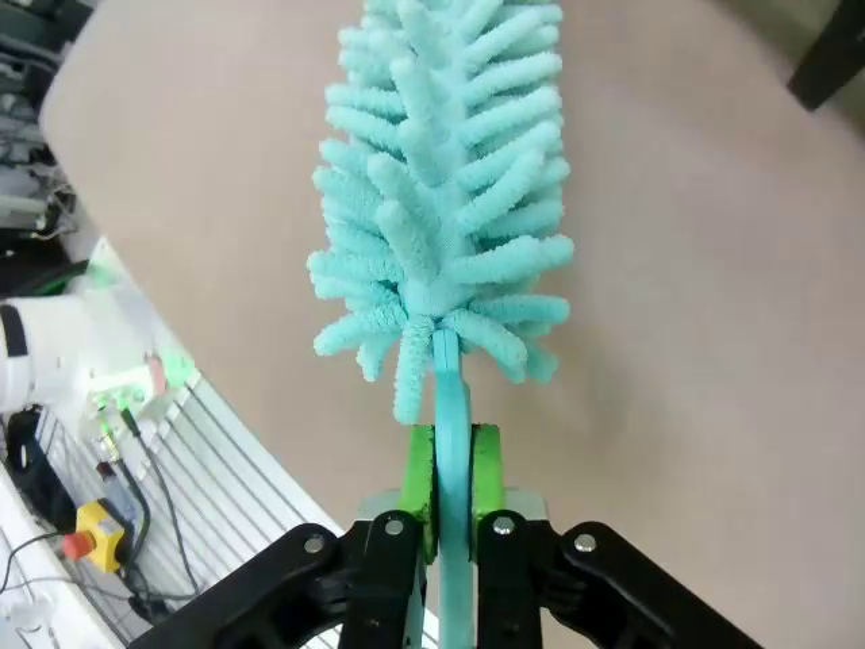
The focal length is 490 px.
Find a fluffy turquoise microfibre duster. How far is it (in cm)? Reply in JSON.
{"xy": [439, 188], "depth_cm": 11.3}
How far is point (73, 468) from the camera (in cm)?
58.7
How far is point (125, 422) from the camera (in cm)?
48.4
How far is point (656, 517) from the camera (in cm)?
25.2
